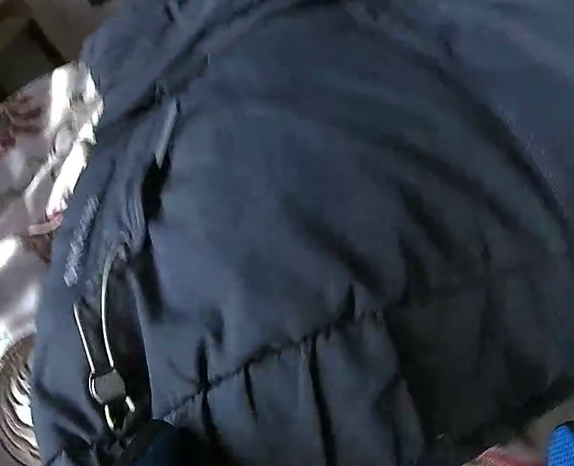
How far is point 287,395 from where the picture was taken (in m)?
0.10

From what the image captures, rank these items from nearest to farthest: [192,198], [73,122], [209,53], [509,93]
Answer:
[192,198] < [509,93] < [209,53] < [73,122]

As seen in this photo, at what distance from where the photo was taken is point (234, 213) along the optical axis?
5.09 inches

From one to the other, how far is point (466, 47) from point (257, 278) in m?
0.18

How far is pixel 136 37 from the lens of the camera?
0.38 meters

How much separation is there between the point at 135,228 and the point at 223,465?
0.269ft

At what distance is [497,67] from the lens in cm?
19.3

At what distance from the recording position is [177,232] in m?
0.13

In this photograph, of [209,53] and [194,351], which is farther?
[209,53]

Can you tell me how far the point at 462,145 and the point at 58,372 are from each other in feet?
0.53

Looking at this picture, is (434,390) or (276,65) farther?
(276,65)

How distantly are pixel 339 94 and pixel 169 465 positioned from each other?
139 millimetres

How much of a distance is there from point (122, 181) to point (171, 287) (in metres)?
0.07

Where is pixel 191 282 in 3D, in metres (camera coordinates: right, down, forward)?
(-0.028, 0.014, 0.123)

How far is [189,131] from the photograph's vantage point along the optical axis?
163 millimetres

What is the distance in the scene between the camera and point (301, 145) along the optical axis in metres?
0.14

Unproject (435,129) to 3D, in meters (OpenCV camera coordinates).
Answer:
(0.053, -0.040, 0.152)

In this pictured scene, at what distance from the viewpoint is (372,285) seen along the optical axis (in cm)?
11.4

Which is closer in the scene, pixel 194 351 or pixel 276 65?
pixel 194 351

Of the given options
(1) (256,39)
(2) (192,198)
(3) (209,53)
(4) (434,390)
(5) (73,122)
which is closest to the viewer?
(4) (434,390)

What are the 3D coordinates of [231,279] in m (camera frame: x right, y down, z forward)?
(-0.015, 0.012, 0.118)

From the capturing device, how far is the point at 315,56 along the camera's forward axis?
19.3 cm

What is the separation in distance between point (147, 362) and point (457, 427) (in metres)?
0.09
